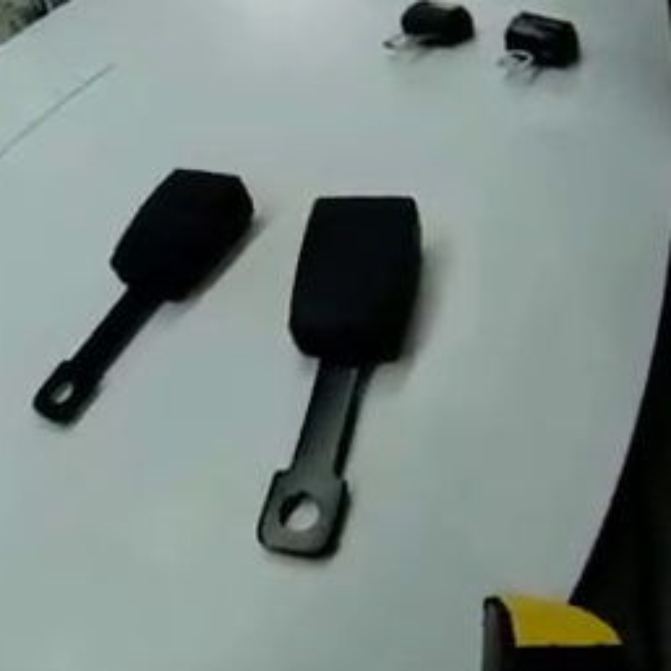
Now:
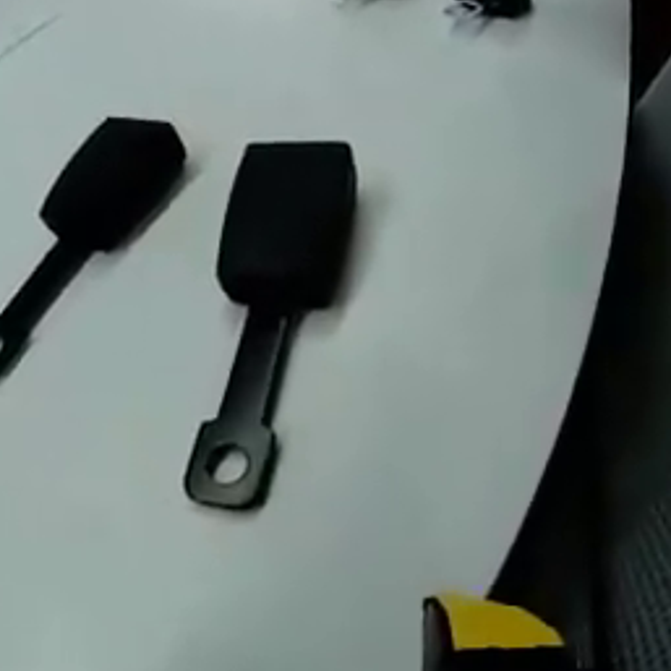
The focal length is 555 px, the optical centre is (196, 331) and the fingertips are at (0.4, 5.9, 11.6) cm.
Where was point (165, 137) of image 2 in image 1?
[233, 189]
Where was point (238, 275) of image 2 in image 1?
[309, 328]
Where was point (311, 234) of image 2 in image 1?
[379, 288]
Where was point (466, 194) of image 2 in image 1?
[525, 247]
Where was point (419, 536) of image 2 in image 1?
[484, 583]
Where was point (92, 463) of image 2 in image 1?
[163, 509]
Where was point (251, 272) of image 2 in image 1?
[322, 325]
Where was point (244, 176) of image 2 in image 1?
[313, 230]
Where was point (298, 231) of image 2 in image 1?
[367, 284]
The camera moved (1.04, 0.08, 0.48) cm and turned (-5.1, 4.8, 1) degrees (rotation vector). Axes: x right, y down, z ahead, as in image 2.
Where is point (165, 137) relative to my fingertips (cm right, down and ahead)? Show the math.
Same point in image 1: (233, 189)
Lens distortion: too large to triangulate
Estimated depth ~ 27.3 cm
Right of the camera ~ -1.6 cm
Down from the camera ~ -10.0 cm
From the fingertips = (right, down, depth) - fingertips = (-1.6, -10.0, 27.3) - (0.4, 5.9, 11.6) = (-2.0, -15.9, 15.7) cm
Would the fingertips close on that exact spot? no
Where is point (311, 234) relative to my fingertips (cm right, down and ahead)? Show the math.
Same point in image 1: (379, 288)
Lens distortion: too large to triangulate
Estimated depth ~ 20.6 cm
Right of the camera ~ 4.4 cm
Down from the camera ~ -3.7 cm
From the fingertips = (right, down, depth) - fingertips = (4.4, -3.7, 20.6) - (0.4, 5.9, 11.6) = (4.0, -9.6, 9.0) cm
Would the fingertips close on that exact spot? no
